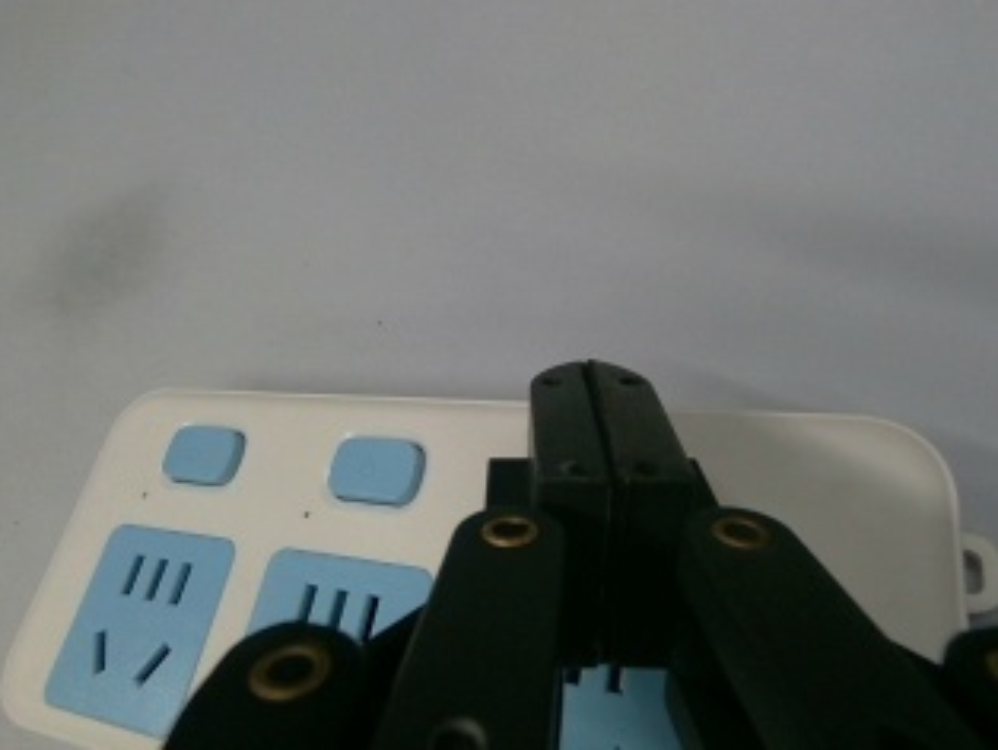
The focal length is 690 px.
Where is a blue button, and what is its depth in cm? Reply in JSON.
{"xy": [376, 462], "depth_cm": 12.5}
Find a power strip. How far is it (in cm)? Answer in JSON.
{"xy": [274, 506], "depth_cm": 13.0}
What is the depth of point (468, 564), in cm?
6.5
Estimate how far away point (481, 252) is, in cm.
17.8
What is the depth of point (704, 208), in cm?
16.0
